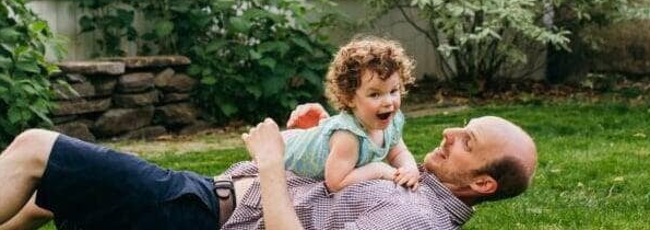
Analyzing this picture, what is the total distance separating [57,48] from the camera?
658 centimetres

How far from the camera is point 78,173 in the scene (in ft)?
11.2

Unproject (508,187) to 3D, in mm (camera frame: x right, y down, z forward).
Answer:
(522, 207, 3738)

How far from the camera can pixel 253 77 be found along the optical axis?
26.6 feet

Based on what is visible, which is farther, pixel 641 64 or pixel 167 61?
pixel 641 64

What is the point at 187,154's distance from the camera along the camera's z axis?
6.67m

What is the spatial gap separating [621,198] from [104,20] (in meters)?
3.88

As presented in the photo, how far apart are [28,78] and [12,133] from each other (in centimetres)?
39

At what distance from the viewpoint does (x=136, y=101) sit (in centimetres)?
763

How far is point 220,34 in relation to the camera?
834 cm

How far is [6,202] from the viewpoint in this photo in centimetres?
342

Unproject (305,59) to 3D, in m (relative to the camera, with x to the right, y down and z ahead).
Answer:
(-0.13, -0.36, 8.40)

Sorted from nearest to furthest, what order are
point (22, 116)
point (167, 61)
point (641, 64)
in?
point (22, 116) → point (167, 61) → point (641, 64)

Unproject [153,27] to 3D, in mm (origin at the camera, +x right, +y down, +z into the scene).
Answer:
(-1065, -540, 8033)

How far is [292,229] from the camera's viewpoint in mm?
3500

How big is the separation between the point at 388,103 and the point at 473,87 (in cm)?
599

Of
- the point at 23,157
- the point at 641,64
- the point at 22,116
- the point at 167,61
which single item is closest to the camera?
the point at 23,157

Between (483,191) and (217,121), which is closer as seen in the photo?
(483,191)

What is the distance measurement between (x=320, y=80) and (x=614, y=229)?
4264 millimetres

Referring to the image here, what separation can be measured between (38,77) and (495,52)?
419cm

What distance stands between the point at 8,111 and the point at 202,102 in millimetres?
2146

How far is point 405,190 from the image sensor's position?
373 cm

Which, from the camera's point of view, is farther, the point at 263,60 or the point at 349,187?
the point at 263,60
